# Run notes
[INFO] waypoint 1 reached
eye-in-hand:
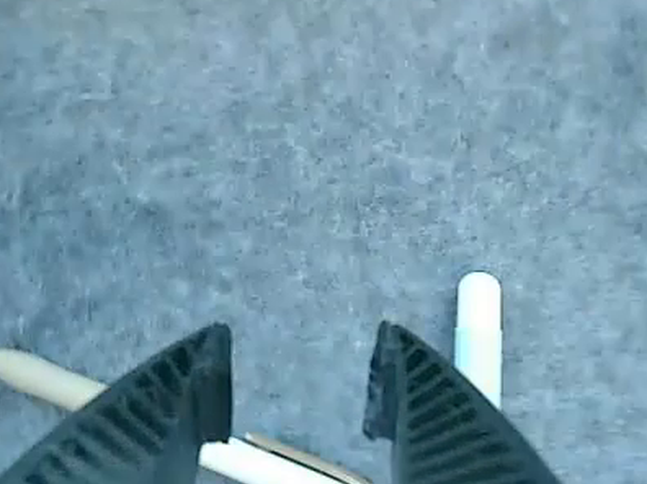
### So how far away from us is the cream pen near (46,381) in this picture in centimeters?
~22.2 cm

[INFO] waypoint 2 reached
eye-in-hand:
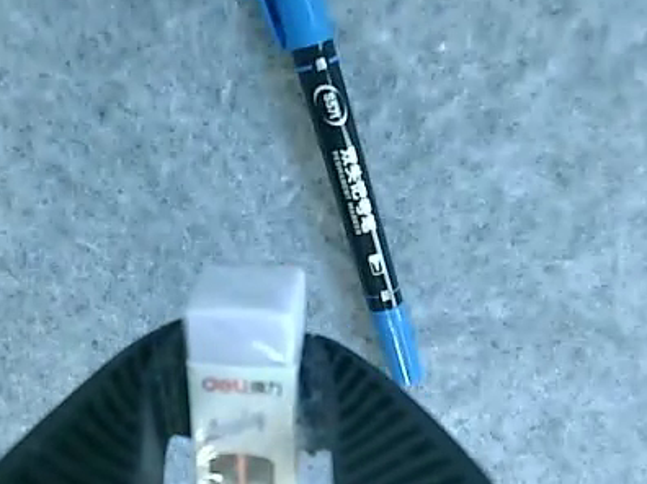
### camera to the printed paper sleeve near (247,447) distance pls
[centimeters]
~11.8 cm

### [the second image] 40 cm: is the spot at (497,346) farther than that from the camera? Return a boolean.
False

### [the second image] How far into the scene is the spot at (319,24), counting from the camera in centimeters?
~18.1 cm

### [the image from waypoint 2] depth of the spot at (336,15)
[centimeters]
~19.0 cm

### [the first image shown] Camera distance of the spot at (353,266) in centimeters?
~21.3 cm

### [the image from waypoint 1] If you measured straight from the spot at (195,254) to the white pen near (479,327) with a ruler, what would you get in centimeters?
~8.5 cm

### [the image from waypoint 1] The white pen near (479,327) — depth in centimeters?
~19.8 cm

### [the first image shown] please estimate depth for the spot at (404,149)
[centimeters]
~21.0 cm

